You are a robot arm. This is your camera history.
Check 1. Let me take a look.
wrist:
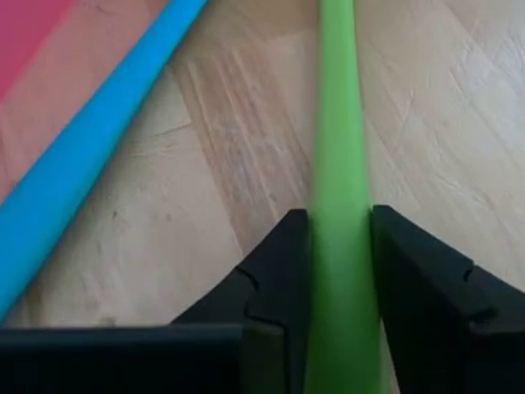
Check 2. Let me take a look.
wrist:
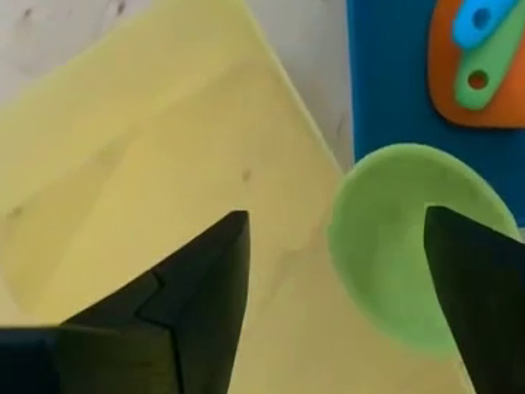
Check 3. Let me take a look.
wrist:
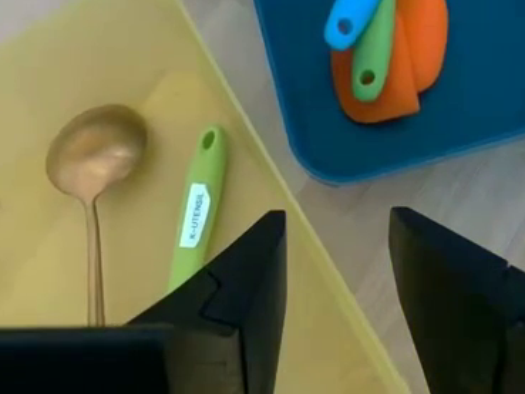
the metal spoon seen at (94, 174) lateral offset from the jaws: 10.1cm left.
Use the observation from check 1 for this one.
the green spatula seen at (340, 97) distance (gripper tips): 3.4cm.
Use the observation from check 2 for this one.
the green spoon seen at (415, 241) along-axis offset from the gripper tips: 0.7cm.
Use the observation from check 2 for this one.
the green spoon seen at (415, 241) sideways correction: 2.2cm right.
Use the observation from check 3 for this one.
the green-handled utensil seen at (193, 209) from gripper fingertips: 11.4cm.
